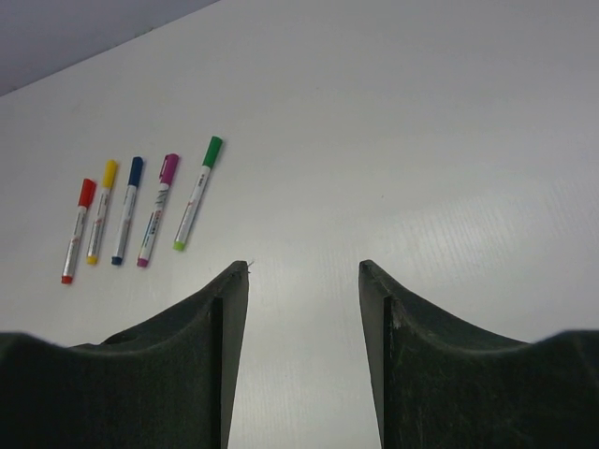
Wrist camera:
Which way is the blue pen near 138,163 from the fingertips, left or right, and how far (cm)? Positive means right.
-20.9

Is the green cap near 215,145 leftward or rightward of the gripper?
left

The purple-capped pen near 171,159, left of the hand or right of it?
left

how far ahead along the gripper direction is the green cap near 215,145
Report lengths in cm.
26.1

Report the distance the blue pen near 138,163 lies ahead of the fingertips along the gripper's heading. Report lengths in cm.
27.2

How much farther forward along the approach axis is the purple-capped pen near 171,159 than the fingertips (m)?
0.260

